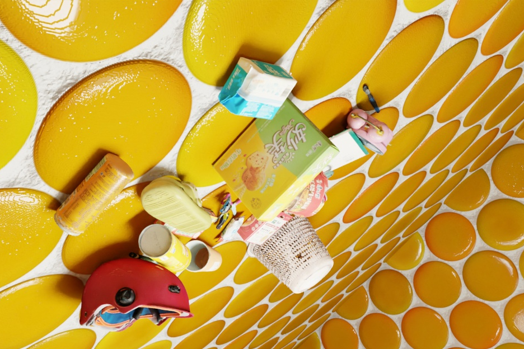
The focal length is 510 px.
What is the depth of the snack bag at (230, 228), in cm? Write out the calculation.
Opposite edges: (217, 243), (244, 216)
Real size parallel to the image plane ≈ 10.0 cm
Size in pixels = √((244 − 217)² + (243 − 216)²) = 38 px
Depth = focal length × real size ÷ size in pixels = 510 × 10.0 ÷ 38 = 134.2 cm
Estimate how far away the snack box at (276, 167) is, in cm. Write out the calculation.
Opposite edges: (237, 197), (313, 122)
Real size parallel to the image plane ≈ 21.4 cm
Size in pixels = √((313 − 237)² + (197 − 122)²) = 107 px
Depth = focal length × real size ÷ size in pixels = 510 × 21.4 ÷ 107 = 102.0 cm
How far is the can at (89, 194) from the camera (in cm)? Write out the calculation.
Opposite edges: (125, 162), (62, 230)
Real size parallel to the image plane ≈ 15.5 cm
Size in pixels = √((125 − 62)² + (230 − 162)²) = 93 px
Depth = focal length × real size ÷ size in pixels = 510 × 15.5 ÷ 93 = 85.0 cm
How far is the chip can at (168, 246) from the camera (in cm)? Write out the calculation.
Opposite edges: (140, 233), (190, 262)
Real size parallel to the image plane ≈ 12.6 cm
Size in pixels = √((190 − 140)² + (262 − 233)²) = 58 px
Depth = focal length × real size ÷ size in pixels = 510 × 12.6 ÷ 58 = 110.8 cm
